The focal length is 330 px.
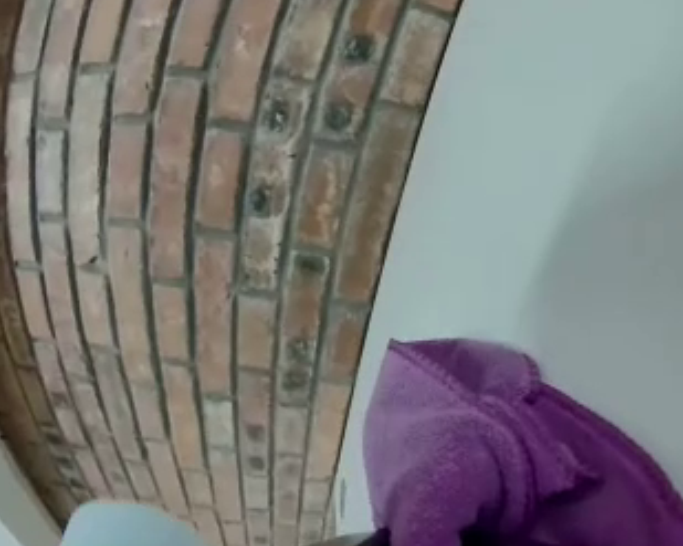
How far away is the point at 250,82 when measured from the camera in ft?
1.194

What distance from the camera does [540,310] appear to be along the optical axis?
0.122 meters

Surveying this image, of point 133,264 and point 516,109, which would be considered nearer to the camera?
point 516,109

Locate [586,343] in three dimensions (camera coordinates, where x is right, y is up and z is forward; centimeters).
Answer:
(8.3, -2.0, 9.2)

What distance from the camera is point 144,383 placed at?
48.1 centimetres

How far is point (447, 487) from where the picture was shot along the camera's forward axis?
76 mm

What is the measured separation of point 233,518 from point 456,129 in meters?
0.785

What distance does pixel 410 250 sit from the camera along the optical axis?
0.326m

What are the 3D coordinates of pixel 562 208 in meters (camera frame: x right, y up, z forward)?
(0.087, 0.031, 0.119)

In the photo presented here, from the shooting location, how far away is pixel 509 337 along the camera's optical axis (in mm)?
140

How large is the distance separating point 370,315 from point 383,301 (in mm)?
57

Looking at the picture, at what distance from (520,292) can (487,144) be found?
4.38 inches

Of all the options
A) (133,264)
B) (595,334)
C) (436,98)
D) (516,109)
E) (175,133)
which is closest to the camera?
(595,334)

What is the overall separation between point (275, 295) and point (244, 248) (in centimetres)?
6.8

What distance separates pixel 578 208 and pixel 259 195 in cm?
34.7

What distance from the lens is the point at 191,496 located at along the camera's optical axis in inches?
22.38

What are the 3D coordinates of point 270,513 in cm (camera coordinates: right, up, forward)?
(-17.4, -48.6, 58.9)

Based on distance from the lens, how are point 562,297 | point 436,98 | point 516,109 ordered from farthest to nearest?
point 436,98
point 516,109
point 562,297

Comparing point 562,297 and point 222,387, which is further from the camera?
point 222,387

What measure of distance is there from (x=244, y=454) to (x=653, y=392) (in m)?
0.605

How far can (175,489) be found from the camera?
56.2 cm

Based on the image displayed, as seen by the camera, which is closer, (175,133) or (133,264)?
(175,133)

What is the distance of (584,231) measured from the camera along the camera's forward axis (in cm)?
10.5
